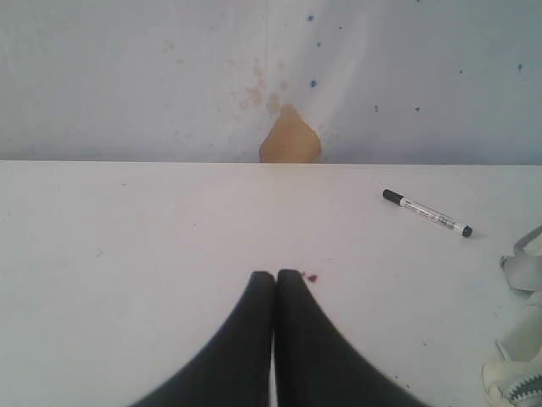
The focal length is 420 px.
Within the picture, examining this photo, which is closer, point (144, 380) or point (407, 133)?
point (144, 380)

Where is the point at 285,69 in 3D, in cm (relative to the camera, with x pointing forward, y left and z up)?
(68.3, -2.6, 18.9)

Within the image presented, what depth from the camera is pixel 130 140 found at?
0.738 m

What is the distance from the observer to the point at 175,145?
744 mm

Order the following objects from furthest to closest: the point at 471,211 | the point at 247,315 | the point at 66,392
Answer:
the point at 471,211 → the point at 66,392 → the point at 247,315

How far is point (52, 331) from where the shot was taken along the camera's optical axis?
367 millimetres

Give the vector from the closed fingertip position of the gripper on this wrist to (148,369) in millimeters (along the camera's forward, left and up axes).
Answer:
(212, 98, -114)

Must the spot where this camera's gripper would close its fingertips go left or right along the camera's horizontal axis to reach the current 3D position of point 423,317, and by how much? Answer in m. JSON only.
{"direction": "right", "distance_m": 0.140}

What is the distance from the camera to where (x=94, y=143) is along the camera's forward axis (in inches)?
29.15

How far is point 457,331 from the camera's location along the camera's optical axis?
0.373 metres

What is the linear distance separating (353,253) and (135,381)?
0.871 feet

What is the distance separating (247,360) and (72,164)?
2.380 feet

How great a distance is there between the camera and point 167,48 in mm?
663

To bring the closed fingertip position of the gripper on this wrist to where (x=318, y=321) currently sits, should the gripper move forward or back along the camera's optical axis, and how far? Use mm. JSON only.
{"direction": "back", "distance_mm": 32}

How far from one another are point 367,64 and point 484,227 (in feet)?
1.035

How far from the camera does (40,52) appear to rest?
2.177 ft

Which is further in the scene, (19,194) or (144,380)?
(19,194)

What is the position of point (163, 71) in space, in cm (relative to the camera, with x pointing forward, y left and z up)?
(68.0, 17.3, 18.4)

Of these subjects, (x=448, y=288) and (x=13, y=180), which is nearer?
(x=448, y=288)

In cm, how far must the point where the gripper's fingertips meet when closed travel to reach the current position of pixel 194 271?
34.3

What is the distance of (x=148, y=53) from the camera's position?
66.6 cm

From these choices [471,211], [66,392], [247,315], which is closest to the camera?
[247,315]

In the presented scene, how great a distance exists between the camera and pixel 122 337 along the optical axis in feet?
1.189

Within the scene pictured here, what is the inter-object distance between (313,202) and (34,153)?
0.511m

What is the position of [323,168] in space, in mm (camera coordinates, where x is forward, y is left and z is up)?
(715, -93, 28)

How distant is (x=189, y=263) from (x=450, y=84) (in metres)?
0.530

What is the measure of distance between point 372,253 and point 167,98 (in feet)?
1.402
